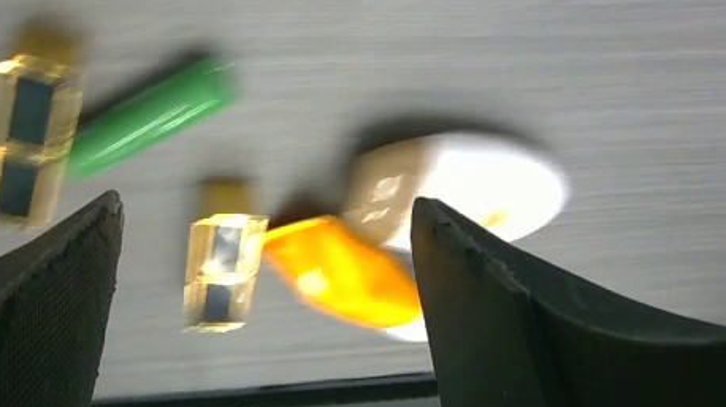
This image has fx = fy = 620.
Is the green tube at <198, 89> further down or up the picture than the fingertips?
The green tube at <198, 89> is further up in the picture.
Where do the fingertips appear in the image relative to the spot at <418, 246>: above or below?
The fingertips appear above the spot at <418, 246> in the image.
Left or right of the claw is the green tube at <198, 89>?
Left, I think.
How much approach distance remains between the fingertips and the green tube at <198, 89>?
The green tube at <198, 89>: 2.6 inches.
